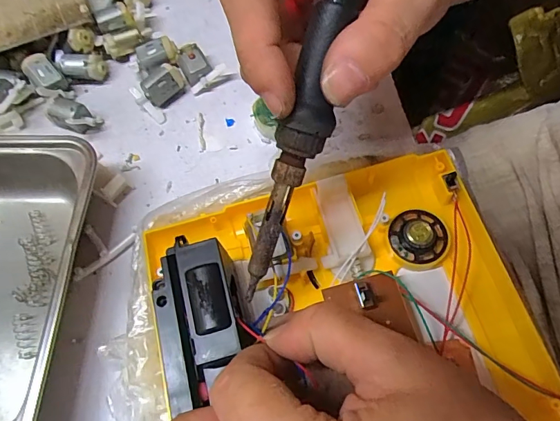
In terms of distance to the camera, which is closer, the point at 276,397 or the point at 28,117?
the point at 276,397

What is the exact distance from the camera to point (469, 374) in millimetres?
192

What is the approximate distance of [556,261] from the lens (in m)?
0.306

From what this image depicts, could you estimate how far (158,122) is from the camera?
11.88 inches

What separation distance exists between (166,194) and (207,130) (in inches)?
2.09

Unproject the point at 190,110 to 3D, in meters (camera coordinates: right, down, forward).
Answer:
(-0.062, -0.070, 0.306)

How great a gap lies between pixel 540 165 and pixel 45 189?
35.4cm

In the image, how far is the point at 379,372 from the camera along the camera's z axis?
0.142 metres

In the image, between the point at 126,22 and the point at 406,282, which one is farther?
the point at 126,22

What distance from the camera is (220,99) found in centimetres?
31.0

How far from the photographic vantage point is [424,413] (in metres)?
0.126

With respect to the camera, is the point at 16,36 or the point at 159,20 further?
the point at 159,20

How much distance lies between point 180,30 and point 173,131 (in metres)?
0.097

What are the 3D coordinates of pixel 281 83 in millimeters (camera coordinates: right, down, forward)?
(0, -43, 149)

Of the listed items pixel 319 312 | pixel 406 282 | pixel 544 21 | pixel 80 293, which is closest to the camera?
pixel 319 312

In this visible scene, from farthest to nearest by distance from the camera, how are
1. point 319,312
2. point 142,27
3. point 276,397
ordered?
point 142,27, point 319,312, point 276,397

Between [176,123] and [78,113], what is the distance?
2.48 inches

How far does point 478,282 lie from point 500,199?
142mm

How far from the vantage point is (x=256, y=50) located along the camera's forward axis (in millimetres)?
146

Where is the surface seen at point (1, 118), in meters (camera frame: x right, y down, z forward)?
(-0.187, -0.061, 0.294)

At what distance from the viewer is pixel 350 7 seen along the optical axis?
0.511 feet

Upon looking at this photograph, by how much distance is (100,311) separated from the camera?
0.249m

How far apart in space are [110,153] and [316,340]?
0.204 m
